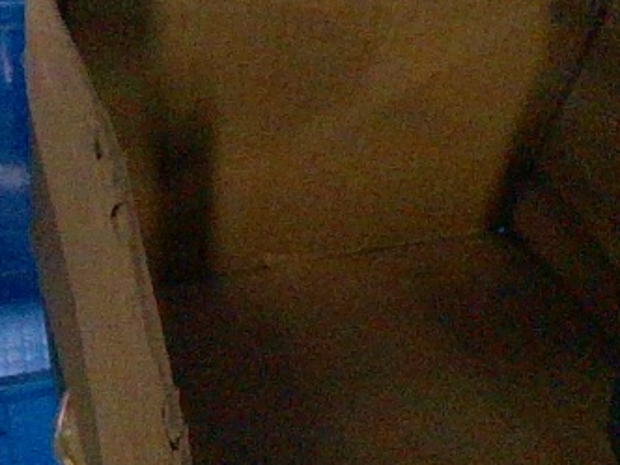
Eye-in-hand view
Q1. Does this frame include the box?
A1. yes

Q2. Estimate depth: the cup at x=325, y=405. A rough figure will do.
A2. cup not found

